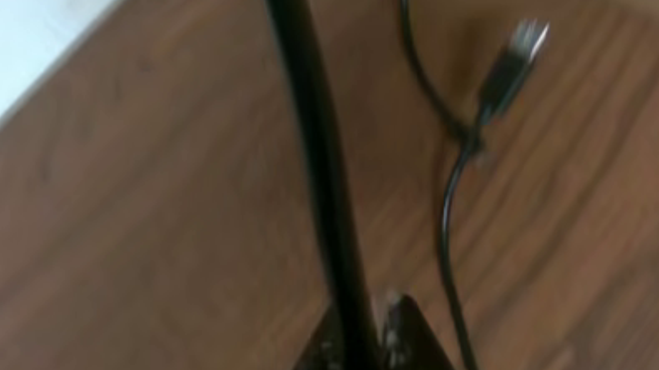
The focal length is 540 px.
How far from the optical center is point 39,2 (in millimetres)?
333

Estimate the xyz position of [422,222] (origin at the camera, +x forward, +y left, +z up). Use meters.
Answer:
(0.270, -0.047, -0.019)

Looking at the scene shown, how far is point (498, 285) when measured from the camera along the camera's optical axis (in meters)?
0.252

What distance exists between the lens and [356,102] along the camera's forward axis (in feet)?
0.983

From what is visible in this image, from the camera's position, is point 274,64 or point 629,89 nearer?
point 629,89

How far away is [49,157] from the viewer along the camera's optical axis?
34.3cm

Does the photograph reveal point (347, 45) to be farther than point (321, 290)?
Yes

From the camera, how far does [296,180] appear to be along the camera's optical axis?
295 millimetres

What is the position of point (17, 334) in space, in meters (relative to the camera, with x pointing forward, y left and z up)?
(0.311, 0.171, -0.082)

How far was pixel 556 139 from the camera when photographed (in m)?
0.265

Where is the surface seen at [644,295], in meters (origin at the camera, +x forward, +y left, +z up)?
(0.235, -0.140, -0.049)

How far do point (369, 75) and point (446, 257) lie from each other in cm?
11.1

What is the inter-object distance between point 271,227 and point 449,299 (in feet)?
0.326

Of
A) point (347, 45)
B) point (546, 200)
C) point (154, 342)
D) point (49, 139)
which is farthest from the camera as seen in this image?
point (49, 139)

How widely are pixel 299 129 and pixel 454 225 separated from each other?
3.97 inches

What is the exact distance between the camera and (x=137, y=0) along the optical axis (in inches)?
14.36

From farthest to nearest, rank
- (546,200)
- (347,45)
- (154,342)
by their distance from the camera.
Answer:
(347,45)
(154,342)
(546,200)

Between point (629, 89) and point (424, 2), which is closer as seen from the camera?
point (629, 89)

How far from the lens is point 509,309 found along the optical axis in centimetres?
24.7

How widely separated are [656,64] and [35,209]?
357 millimetres

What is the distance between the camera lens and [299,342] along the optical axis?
0.880 feet

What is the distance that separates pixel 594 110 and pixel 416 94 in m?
0.091

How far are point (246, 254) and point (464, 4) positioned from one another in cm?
18.5
